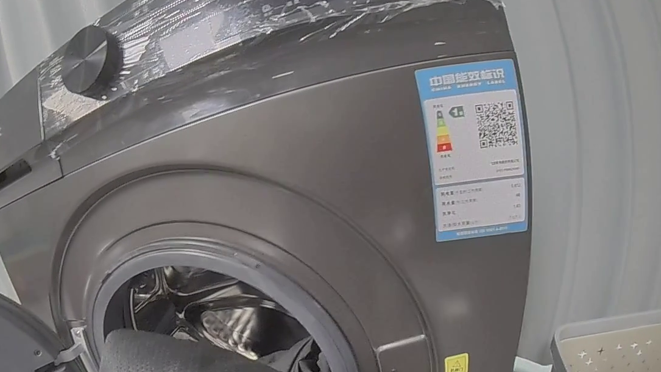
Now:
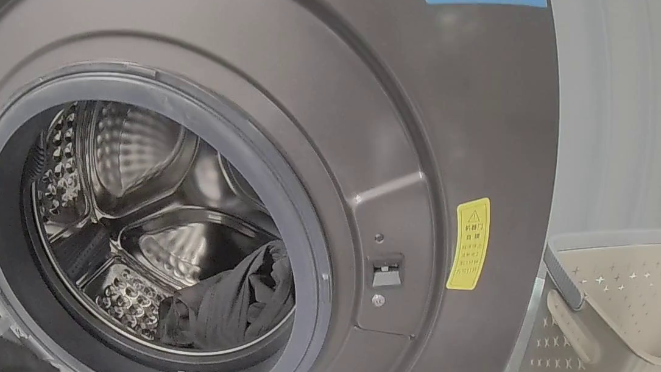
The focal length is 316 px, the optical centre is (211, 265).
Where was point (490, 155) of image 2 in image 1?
[471, 325]
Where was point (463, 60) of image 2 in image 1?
[456, 269]
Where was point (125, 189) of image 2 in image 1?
[191, 274]
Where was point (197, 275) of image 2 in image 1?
[248, 346]
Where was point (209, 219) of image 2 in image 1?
[262, 305]
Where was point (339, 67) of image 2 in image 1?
[372, 272]
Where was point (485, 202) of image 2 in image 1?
[465, 356]
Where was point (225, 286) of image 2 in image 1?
[278, 366]
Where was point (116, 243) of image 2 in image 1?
[181, 315]
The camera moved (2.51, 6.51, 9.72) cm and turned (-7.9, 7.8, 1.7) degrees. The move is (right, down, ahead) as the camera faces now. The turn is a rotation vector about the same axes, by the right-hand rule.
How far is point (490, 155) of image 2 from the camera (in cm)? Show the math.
In image 1: (471, 325)
Lens distortion: too large to triangulate
Estimated depth ≈ 12.0 cm
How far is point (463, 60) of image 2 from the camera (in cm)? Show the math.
In image 1: (456, 269)
Lens distortion: too large to triangulate
Estimated depth ≈ 10.4 cm
